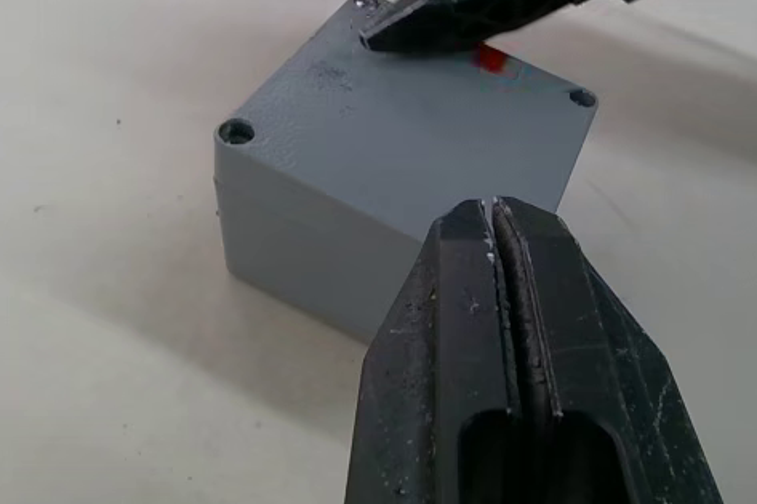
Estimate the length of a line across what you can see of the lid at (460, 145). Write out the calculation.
True span ~ 7.1 cm
Edge pixels: (282, 67), (563, 191)
Span in pixels = sqrt((563 - 282)**2 + (191 - 67)**2) = 307 px
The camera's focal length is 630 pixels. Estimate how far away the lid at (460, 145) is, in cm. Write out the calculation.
Depth = focal length * true span / span in pixels = 630 * 7.1 / 307 = 14.6 cm
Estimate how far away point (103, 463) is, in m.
0.14
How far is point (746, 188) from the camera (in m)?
0.25
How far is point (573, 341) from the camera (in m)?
0.06
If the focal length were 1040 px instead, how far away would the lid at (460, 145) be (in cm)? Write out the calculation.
Depth = focal length * true span / span in pixels = 1040 * 7.1 / 307 = 24.1 cm
